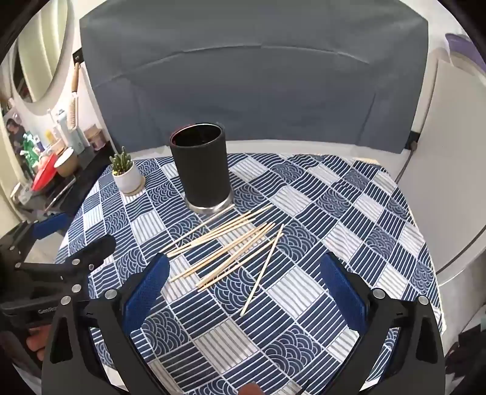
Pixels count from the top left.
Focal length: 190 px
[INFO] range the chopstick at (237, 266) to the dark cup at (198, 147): 22 centimetres
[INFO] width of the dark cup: 10 centimetres
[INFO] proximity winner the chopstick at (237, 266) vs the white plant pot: The chopstick
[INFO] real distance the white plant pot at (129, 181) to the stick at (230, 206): 28 centimetres
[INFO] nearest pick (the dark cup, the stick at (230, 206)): The dark cup
